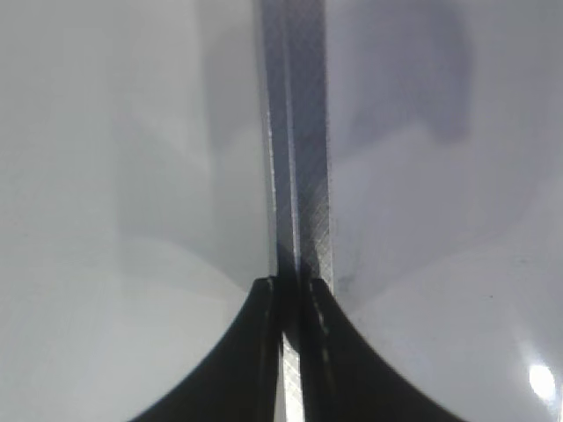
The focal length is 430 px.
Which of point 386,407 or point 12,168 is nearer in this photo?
point 386,407

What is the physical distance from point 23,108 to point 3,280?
0.154 feet

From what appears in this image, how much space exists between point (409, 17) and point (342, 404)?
88 millimetres

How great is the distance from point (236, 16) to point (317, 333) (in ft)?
0.25

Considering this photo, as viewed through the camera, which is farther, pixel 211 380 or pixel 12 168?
pixel 12 168

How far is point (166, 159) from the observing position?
0.368 ft

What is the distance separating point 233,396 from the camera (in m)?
0.07

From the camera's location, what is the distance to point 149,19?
10.4 cm

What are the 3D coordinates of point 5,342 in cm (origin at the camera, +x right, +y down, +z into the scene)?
(-7.8, 4.0, 12.2)

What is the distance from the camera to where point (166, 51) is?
0.11 metres

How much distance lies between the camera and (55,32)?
104mm

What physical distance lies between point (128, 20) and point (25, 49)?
0.085 feet

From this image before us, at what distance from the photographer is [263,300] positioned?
0.329 feet

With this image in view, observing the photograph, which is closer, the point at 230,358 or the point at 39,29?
the point at 230,358

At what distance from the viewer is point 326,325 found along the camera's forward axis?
9.1cm

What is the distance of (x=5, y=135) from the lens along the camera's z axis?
109 millimetres

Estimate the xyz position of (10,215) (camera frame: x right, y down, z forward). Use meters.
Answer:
(-0.072, 0.004, 0.114)

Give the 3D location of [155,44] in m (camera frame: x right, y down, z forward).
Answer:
(-0.031, -0.038, 0.105)

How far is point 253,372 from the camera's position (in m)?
0.07

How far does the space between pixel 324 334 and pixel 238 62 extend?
0.07 m
